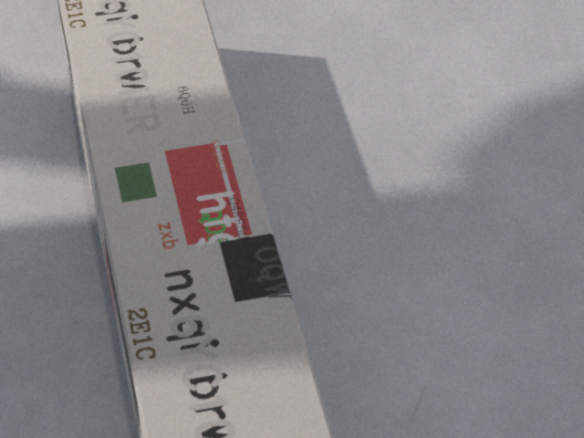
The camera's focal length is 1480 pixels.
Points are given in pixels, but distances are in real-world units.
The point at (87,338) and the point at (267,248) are 6.4 cm apart.
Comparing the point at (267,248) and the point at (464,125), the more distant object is the point at (464,125).
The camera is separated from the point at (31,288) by 44.2 cm.
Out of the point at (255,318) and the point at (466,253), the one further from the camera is the point at (466,253).
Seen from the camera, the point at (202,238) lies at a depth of 40.7 cm.
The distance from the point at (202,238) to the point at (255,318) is 3.1 cm.
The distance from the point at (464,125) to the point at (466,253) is 5.5 cm.
